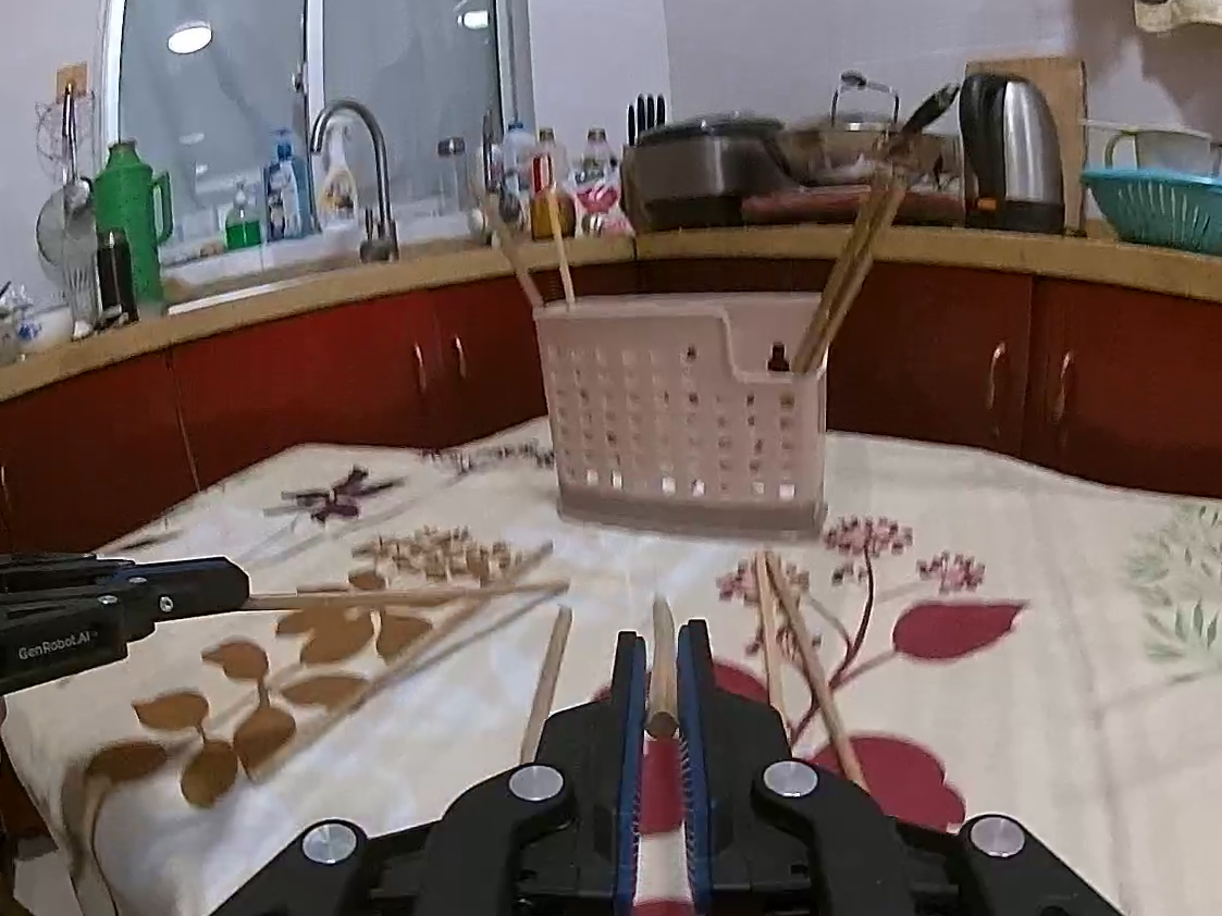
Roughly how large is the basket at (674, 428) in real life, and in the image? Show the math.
Actual size ≈ 15.1 cm
Edges: (680, 296), (680, 532)
Apparent size = 532 - 296 = 236 px
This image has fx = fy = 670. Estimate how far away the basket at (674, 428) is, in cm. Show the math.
Distance from the camera = focal length * actual size / apparent size = 670 * 15.1 / 236 = 42.9 cm
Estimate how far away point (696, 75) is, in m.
1.601
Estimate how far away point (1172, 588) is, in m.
0.308
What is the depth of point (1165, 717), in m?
0.219
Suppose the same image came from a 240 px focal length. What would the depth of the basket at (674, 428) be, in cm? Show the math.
Distance from the camera = focal length * actual size / apparent size = 240 * 15.1 / 236 = 15.4 cm
